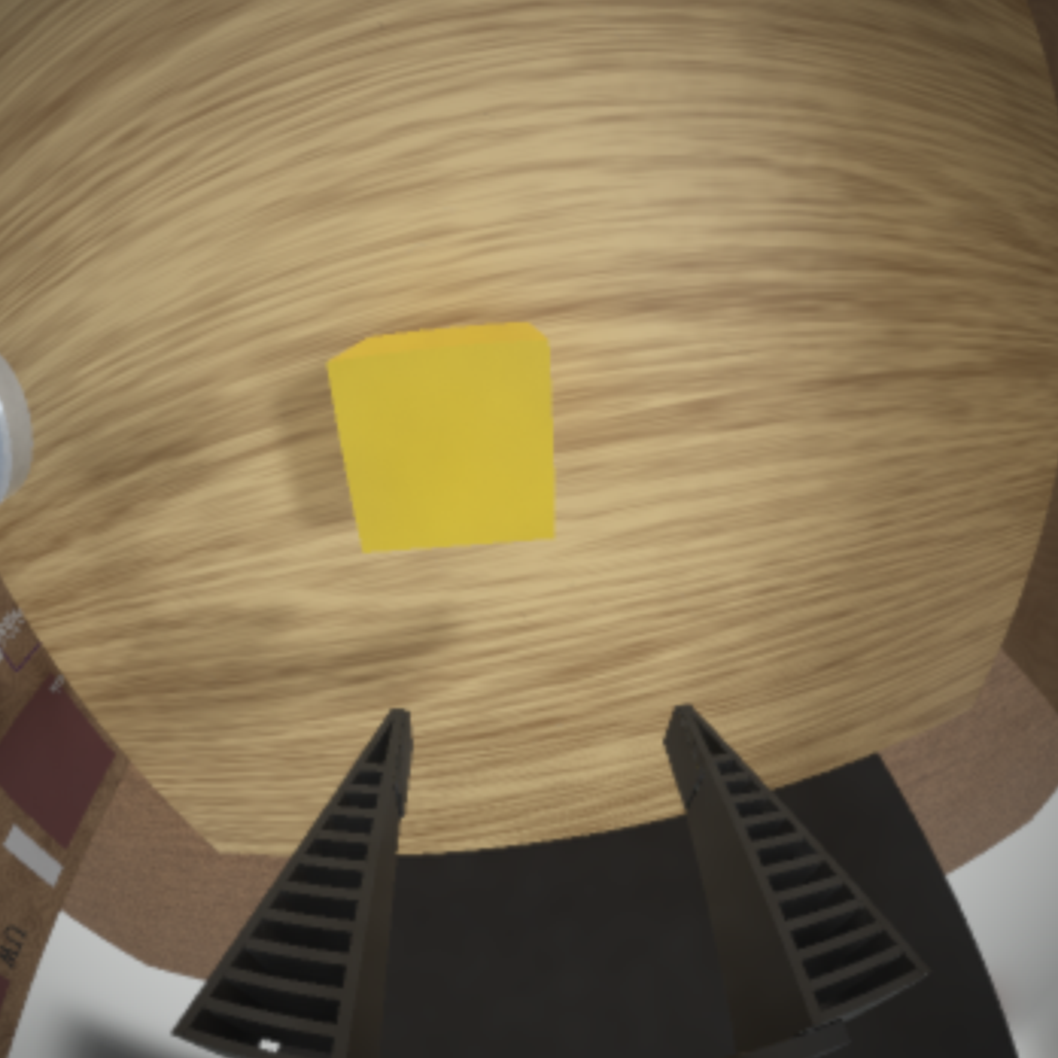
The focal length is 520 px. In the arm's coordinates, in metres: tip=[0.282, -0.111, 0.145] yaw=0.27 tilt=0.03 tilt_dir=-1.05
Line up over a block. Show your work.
Block: at (448, 436)
Where the gripper would land: (518, 546)
Offset right in the picture ≈ -0.027 m
Offset up in the picture ≈ 0.067 m
Picture right, in the arm's axes = (cos(yaw), sin(yaw)) = (cos(0.27), sin(0.27)) = (0.964, 0.267)
Picture up, in the arm's axes = (-sin(yaw), cos(yaw)) = (-0.267, 0.964)
Move = offset right × picture right + offset up × picture up = -0.027 × (0.964, 0.267) + 0.067 × (-0.267, 0.964) = (-0.044, 0.057) m
Target = tip + move = (0.282, -0.111) + (-0.044, 0.057) = (0.238, -0.054) m
Length of the move = √((-0.044)² + 0.057²) = 0.072 m
Already lined up (within 0.02 m)? 0.072 ≥ 0.02, so no
